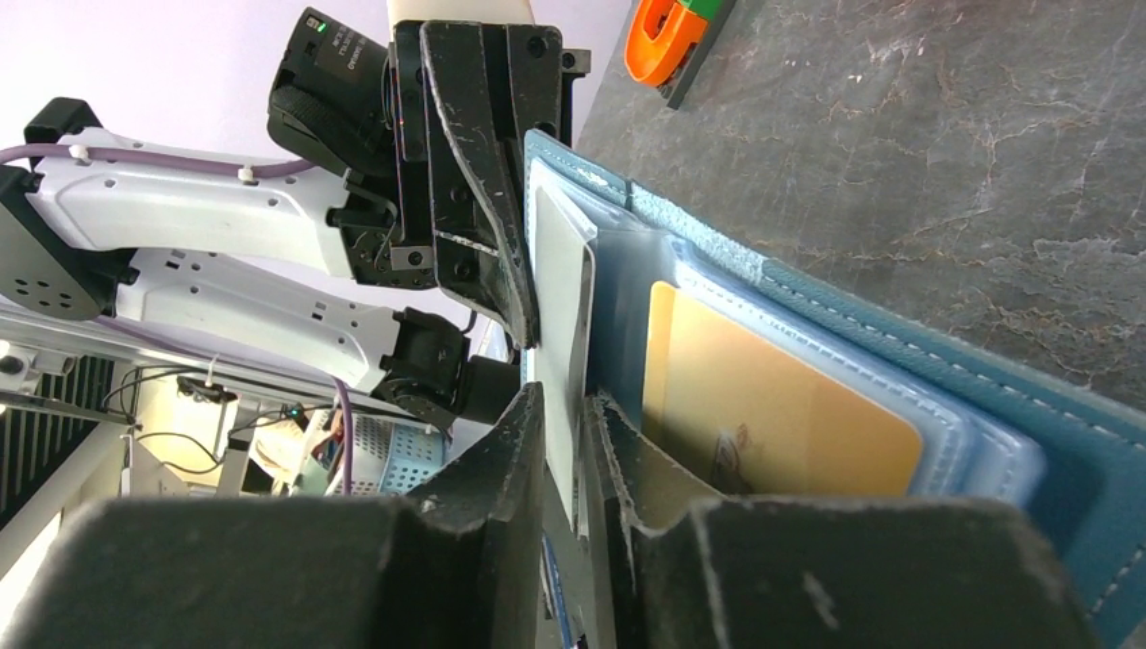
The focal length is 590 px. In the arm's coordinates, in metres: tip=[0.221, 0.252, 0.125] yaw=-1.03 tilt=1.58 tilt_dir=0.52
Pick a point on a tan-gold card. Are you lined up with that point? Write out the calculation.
Tan-gold card: at (772, 407)
Where the gripper would land, going straight down: (563, 392)
Offset right in the image ≈ 0.058 m
Offset up in the image ≈ -0.036 m
Image right, in the arm's axes = (cos(yaw), sin(yaw)) = (cos(-1.03), sin(-1.03)) = (0.515, -0.857)
Image up, in the arm's axes = (-sin(yaw), cos(yaw)) = (0.857, 0.515)
Move = offset right * image right + offset up * image up = 0.058 * (0.515, -0.857) + (-0.036) * (0.857, 0.515) = (-0.001, -0.068) m
New position = tip + move = (0.221, 0.252) + (-0.001, -0.068) = (0.220, 0.184) m
Length of the move = sqrt((-0.001)^2 + (-0.068)^2) = 0.068 m
Lined up (within 0.02 m)? 0.068 >= 0.02, so no
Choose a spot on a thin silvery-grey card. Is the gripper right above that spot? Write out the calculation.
Thin silvery-grey card: at (561, 290)
Where the gripper would land, going straight down: (563, 392)
Offset right in the image ≈ 0.017 m
Offset up in the image ≈ 0.017 m
Image right, in the arm's axes = (cos(yaw), sin(yaw)) = (cos(-1.03), sin(-1.03)) = (0.515, -0.857)
Image up, in the arm's axes = (-sin(yaw), cos(yaw)) = (0.857, 0.515)
Move = offset right * image right + offset up * image up = 0.017 * (0.515, -0.857) + 0.017 * (0.857, 0.515) = (0.023, -0.006) m
New position = tip + move = (0.221, 0.252) + (0.023, -0.006) = (0.244, 0.246) m
Length of the move = sqrt(0.023^2 + (-0.006)^2) = 0.024 m
Lined up (within 0.02 m)? 0.024 >= 0.02, so no
